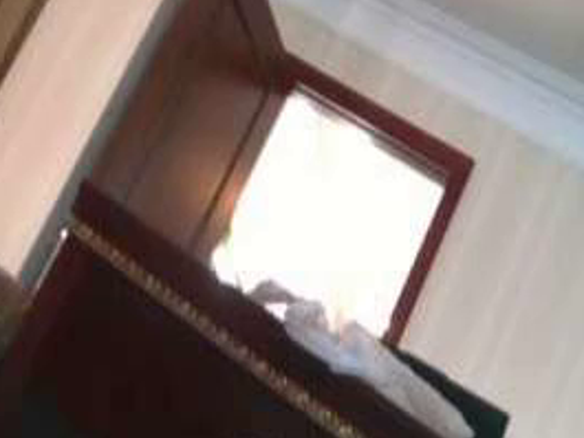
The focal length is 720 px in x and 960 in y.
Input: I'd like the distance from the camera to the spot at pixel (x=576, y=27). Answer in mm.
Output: Somewhere near 2869 mm.
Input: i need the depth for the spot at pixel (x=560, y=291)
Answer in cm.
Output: Depth: 292.9 cm.
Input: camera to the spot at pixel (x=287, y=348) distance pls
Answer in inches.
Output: 26.2 in from the camera.
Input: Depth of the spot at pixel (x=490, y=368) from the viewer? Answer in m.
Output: Looks like 2.871 m.
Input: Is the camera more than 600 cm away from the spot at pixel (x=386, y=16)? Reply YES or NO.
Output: NO
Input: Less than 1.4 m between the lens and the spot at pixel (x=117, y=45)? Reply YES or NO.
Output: NO
